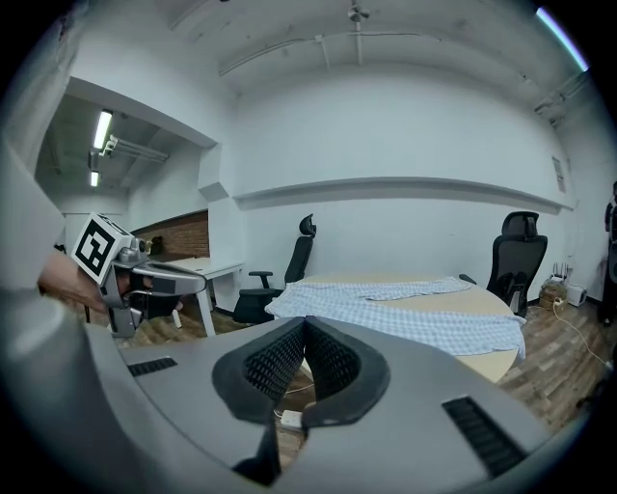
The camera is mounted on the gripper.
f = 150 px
Input: Which of point <191, 154> or point <216, 322> is the shorter distance from the camera?
Output: Closer: point <216, 322>
Input: From where the camera stands, is point <309, 230> or point <327, 307> closer?
Output: I'd say point <327, 307>.
Input: Has point <383, 210> got more than 0.9m of space between it and the camera? Yes or no?
Output: Yes.
Input: Tell me the distance between the camera and point <224, 221>. Measure in m.
Output: I'd estimate 1.59m.
Input: What is the distance between the camera and point <430, 205>? Measure in m.
Output: 1.09m, roughly.
Input: Calculate the distance from point <216, 322> to point <430, 205>. Measure in m.
Output: Just about 2.61m.
Input: In the actual world, point <383, 210> is how far from point <327, 307>? Measure in m.
Output: Looks like 1.11m.
